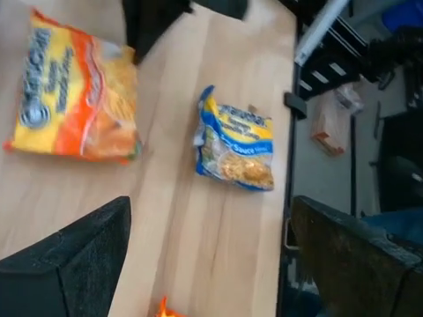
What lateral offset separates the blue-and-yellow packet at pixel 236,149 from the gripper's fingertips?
0.049 m right
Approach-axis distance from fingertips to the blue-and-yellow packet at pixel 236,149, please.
0.235 m
